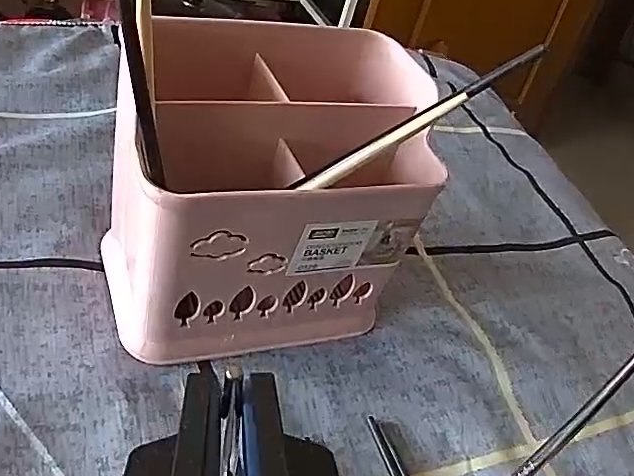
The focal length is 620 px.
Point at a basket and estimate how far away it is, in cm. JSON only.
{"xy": [217, 265], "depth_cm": 27.1}
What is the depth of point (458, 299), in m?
0.378
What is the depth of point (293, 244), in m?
0.275
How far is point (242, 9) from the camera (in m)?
1.397
